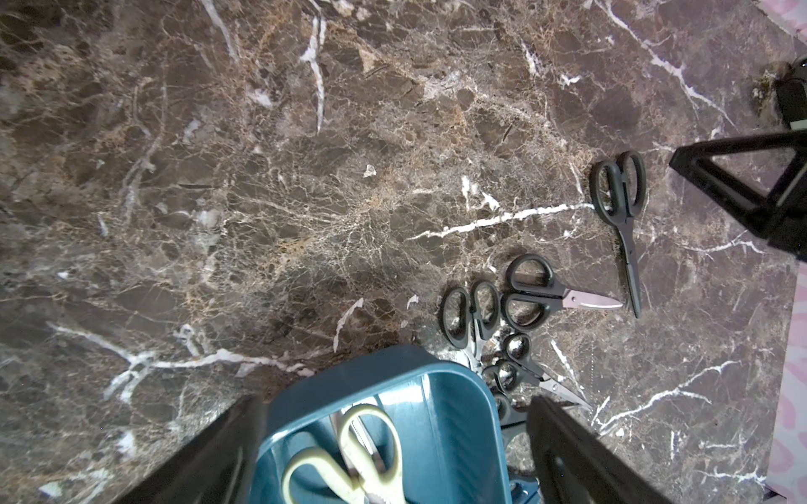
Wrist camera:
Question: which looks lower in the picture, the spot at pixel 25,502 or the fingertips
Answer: The spot at pixel 25,502.

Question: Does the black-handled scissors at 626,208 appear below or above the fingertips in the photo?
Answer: Above.

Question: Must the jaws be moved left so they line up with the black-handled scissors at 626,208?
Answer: No.

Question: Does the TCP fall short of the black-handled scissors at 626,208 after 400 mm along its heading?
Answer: No.

